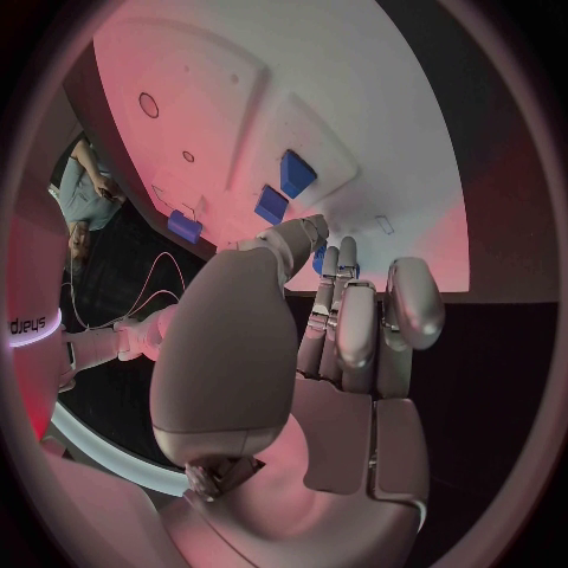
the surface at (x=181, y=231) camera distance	24.6cm
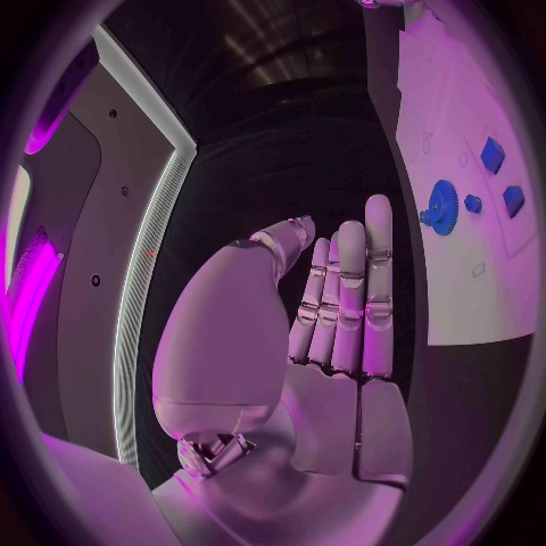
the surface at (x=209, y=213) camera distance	101.4cm
